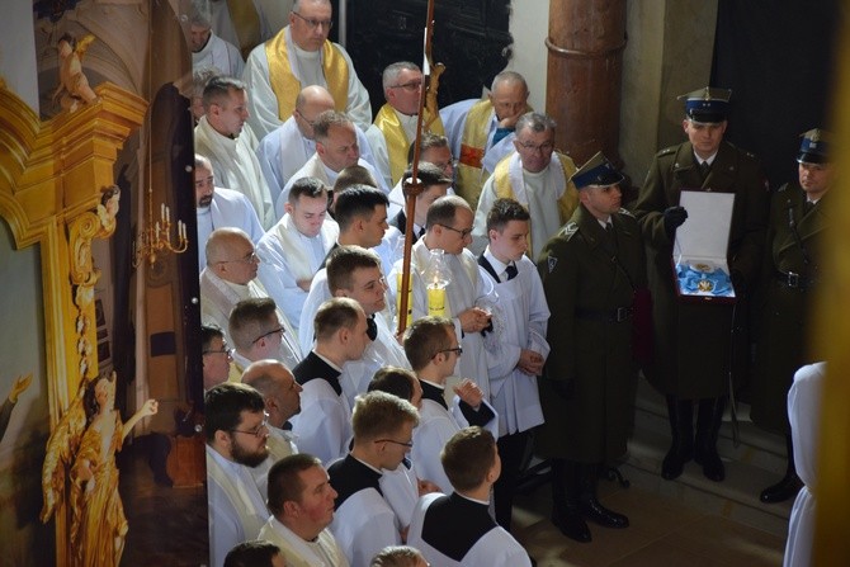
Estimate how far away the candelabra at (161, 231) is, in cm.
486.3
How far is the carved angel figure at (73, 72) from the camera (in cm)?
447.7
